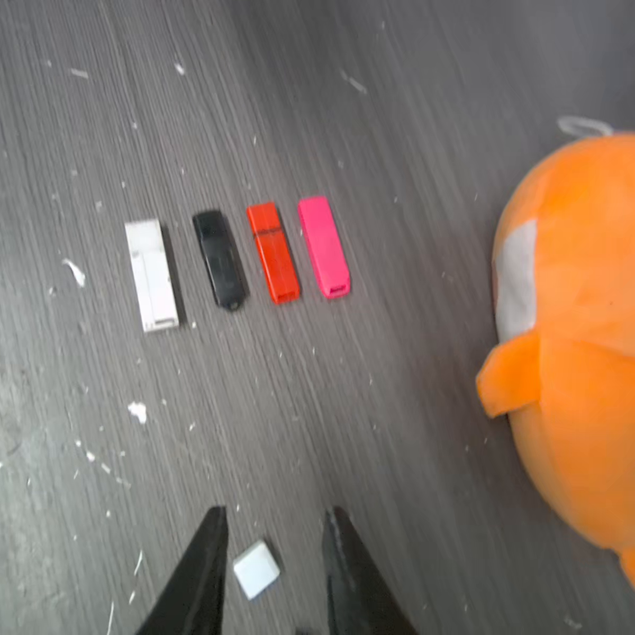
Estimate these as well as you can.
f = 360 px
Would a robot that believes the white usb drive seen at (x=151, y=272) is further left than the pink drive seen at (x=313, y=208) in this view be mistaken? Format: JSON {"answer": "no"}
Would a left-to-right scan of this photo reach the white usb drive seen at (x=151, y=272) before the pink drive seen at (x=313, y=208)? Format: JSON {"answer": "yes"}
